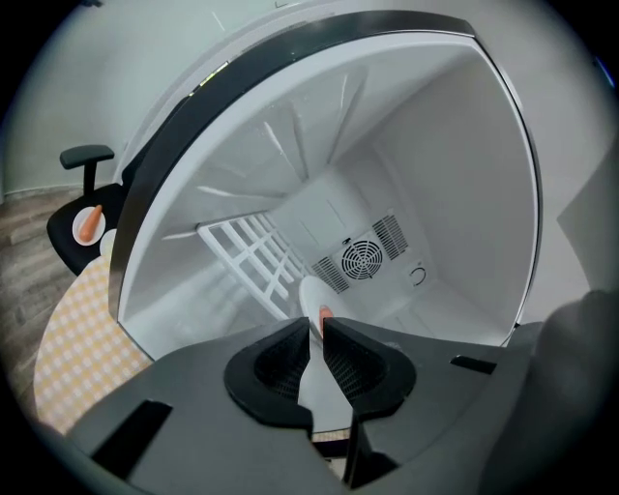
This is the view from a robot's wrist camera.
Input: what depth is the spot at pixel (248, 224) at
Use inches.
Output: 5.9 inches
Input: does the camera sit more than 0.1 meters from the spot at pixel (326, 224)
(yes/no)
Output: yes
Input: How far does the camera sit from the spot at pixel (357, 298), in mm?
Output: 304 millimeters
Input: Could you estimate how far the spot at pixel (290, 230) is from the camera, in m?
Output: 0.258 meters
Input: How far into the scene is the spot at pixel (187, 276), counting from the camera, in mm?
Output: 184 millimeters
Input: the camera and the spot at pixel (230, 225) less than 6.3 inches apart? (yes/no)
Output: yes
